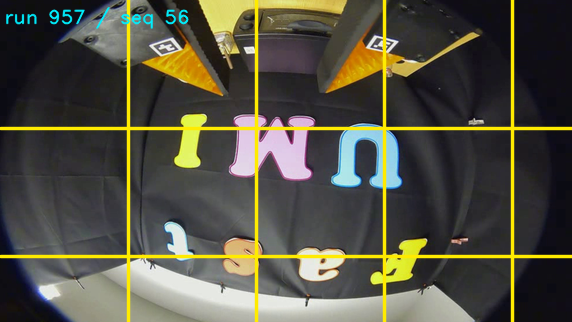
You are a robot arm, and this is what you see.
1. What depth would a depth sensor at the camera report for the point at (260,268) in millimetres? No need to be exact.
753
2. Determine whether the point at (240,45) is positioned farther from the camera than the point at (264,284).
no
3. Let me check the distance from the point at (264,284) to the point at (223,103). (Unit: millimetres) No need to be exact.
1038
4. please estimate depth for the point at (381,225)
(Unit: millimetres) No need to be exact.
723
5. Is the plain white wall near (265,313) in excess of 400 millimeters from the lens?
yes
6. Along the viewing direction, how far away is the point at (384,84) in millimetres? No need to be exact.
749
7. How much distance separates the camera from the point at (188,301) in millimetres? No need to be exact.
784
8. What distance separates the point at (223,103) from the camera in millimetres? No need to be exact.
795
